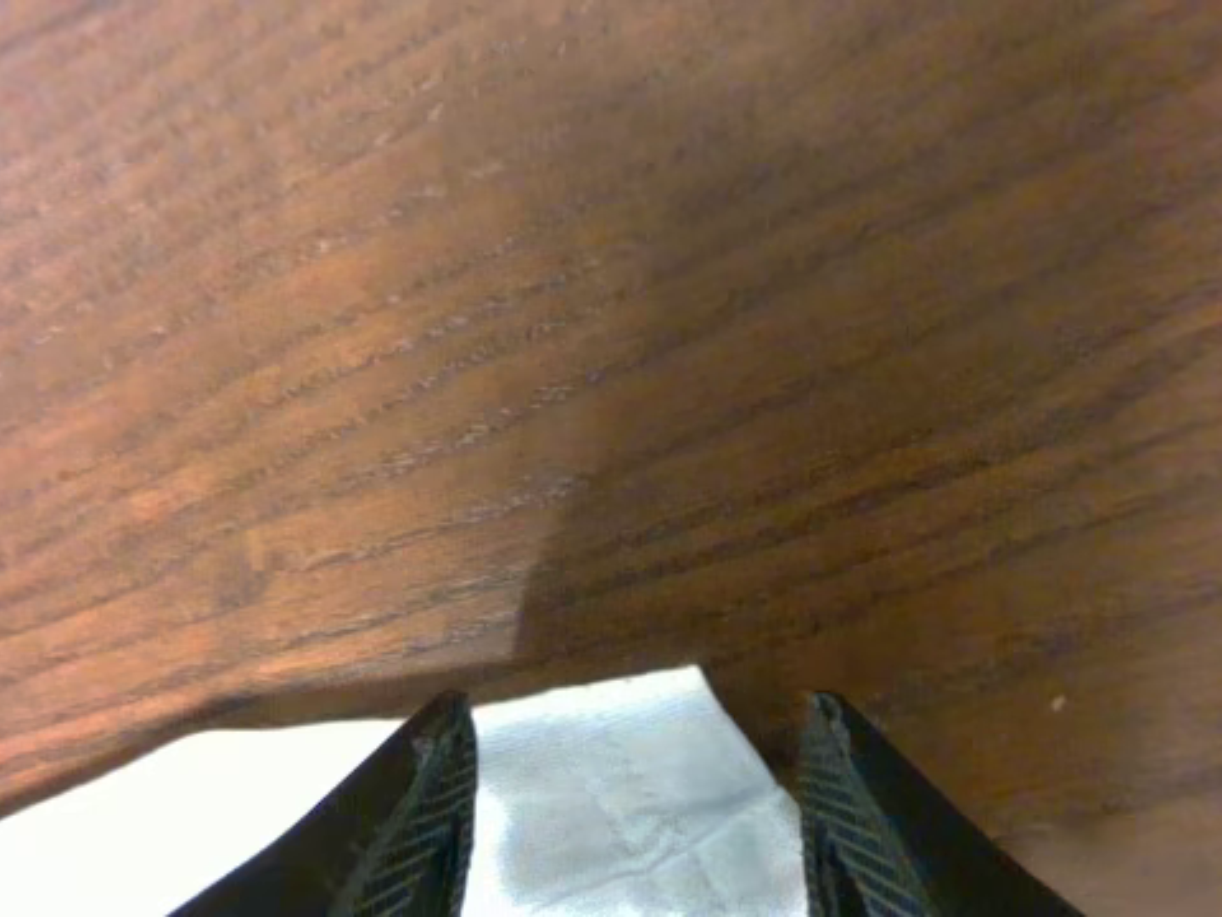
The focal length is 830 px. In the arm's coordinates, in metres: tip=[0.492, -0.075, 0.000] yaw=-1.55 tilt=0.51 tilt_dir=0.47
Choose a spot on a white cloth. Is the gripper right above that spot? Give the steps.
White cloth: at (637, 816)
Where the gripper would land: (656, 732)
Error right in the picture ≈ -0.002 m
Error up in the picture ≈ -0.011 m
Picture right, in the arm's axes = (cos(yaw), sin(yaw)) = (cos(-1.55), sin(-1.55)) = (0.021, -1.000)
Picture up, in the arm's axes = (-sin(yaw), cos(yaw)) = (1.000, 0.021)
Move = error right · picture right + error up · picture up = -0.002 · (0.021, -1.000) + (-0.011) · (1.000, 0.021) = (-0.011, 0.002) m
Goal = tip + move = (0.492, -0.075) + (-0.011, 0.002) = (0.481, -0.073) m
Distance to move = √((-0.011)² + 0.002²) = 0.011 m
Lined up (within 0.02 m)? 0.011 < 0.02, so yes
